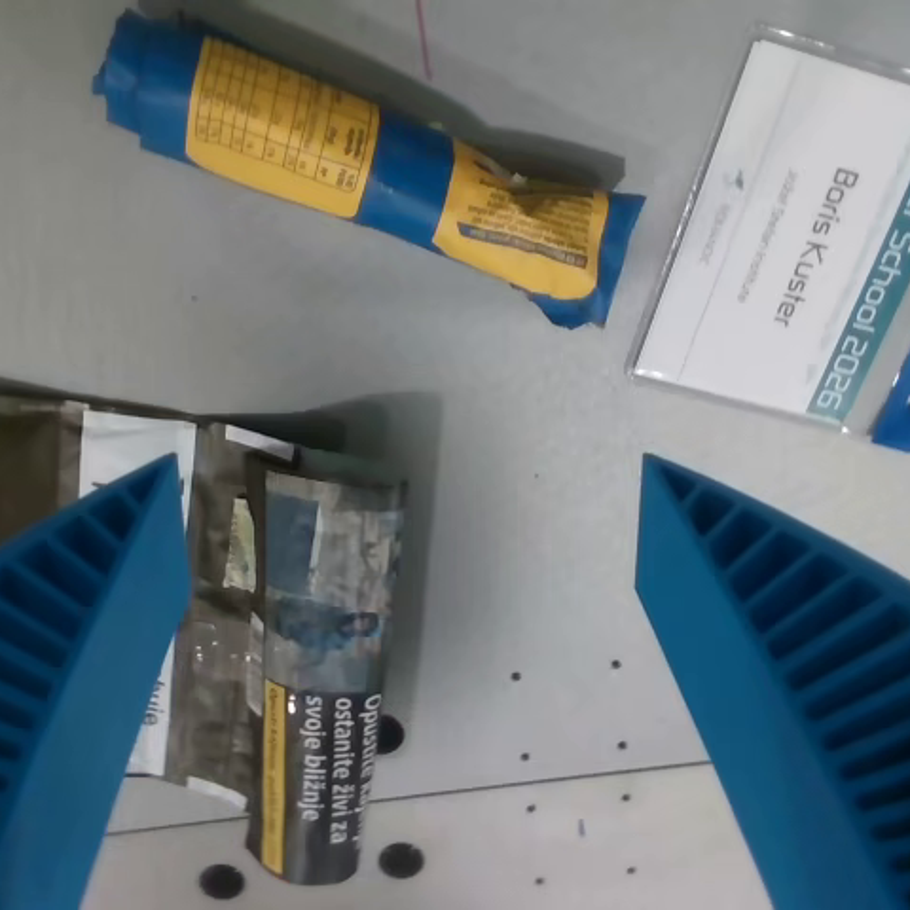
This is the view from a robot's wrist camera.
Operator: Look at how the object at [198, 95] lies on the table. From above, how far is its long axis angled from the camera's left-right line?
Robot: 22°
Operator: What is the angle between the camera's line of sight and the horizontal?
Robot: 66°
